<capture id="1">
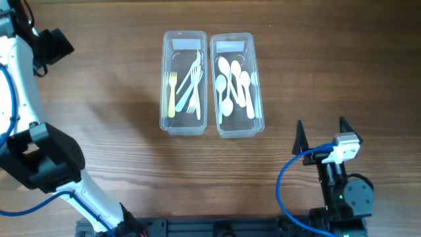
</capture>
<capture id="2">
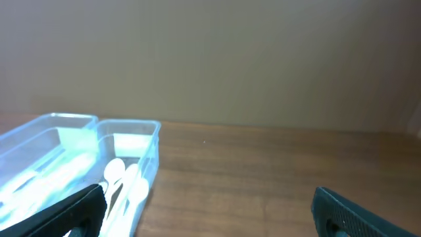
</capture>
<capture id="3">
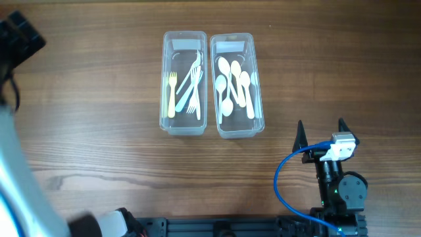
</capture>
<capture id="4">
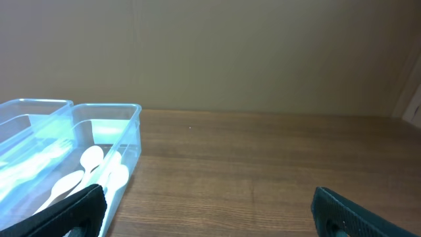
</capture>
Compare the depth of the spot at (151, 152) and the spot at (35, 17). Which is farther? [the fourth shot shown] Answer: the spot at (35, 17)
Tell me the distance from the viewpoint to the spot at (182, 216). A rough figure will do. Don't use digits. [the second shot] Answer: thirty-five centimetres
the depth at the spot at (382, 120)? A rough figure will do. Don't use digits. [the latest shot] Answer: sixty centimetres
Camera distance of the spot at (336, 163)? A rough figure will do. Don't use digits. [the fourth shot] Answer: forty-two centimetres
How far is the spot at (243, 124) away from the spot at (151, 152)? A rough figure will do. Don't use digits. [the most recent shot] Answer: twenty-five centimetres
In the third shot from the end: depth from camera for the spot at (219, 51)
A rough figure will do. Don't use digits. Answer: fifty-seven centimetres
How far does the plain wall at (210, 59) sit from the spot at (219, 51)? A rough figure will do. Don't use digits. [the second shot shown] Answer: three centimetres
